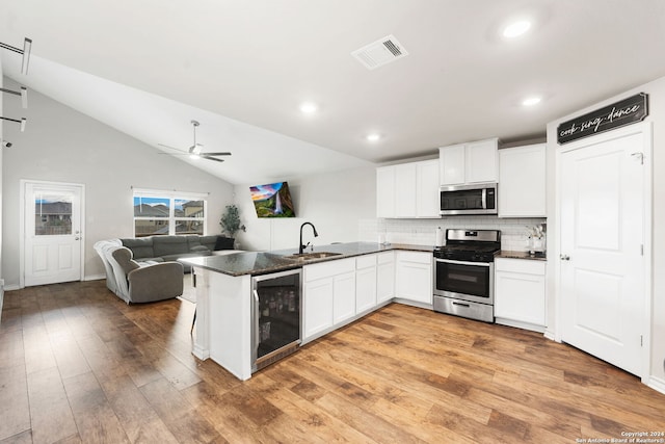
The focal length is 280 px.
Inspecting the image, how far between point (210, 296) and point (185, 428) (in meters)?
1.07

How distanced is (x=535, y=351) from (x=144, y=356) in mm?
3878

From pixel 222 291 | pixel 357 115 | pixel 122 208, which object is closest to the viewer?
pixel 222 291

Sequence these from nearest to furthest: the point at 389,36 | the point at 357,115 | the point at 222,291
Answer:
1. the point at 389,36
2. the point at 222,291
3. the point at 357,115

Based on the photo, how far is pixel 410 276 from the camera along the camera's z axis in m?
4.23

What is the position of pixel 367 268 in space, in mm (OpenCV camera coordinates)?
(470, 631, 3766)

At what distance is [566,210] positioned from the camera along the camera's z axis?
296 cm

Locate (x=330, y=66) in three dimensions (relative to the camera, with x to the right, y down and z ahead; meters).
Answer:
(-0.01, -1.15, 2.05)

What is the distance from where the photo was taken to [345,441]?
5.46ft

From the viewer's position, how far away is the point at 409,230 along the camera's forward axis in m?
4.93

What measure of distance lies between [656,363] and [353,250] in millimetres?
2901

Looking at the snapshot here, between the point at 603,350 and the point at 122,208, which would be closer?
the point at 603,350

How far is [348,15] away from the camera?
1549 millimetres

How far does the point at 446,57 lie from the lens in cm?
194

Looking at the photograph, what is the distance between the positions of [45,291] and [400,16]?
23.7ft

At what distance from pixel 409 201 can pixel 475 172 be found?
104 cm

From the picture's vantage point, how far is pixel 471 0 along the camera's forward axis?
144 centimetres

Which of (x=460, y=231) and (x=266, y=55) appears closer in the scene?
(x=266, y=55)

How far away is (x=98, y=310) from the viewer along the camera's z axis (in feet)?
13.5

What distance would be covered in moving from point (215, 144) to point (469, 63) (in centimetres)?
554

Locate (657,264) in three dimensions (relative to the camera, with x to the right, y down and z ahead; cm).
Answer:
(259, 34, 222)

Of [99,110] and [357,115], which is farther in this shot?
[99,110]

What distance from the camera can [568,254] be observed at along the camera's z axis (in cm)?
294
